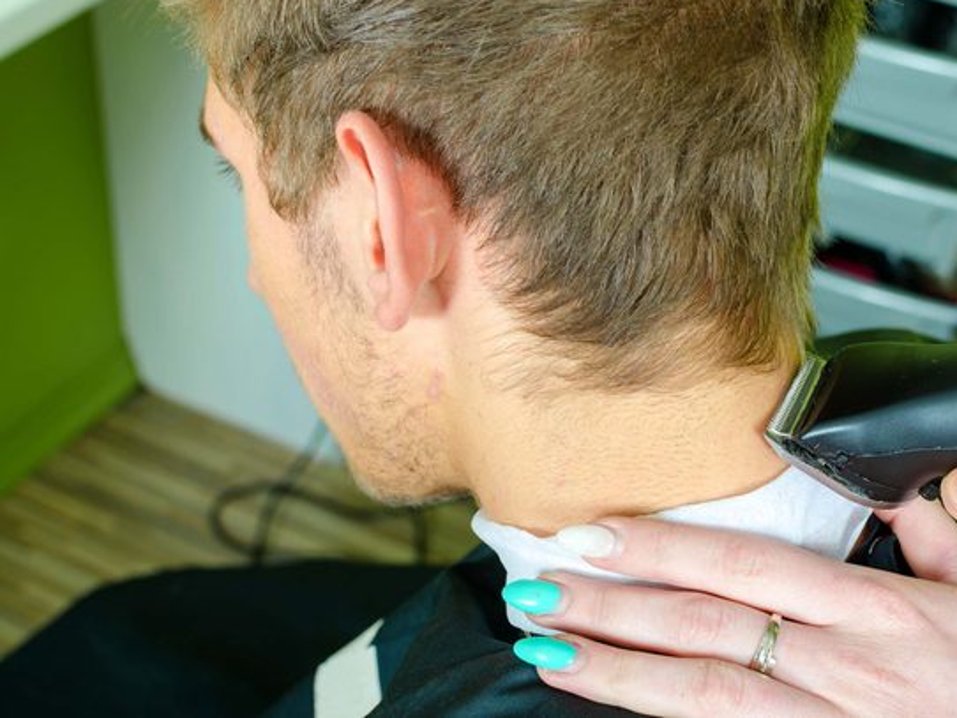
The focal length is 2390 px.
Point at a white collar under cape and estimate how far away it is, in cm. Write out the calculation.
Position in the image: (744, 512)
Endpoints: (500, 558), (864, 508)
Apparent size = √((864 − 500)² + (558 − 508)²) = 367 px
Actual size ≈ 11.5 cm
Distance from the camera = focal length × actual size / apparent size = 2390 × 11.5 / 367 = 74.9 cm
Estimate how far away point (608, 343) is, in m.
0.714
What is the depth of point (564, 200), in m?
0.691
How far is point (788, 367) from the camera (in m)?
0.744
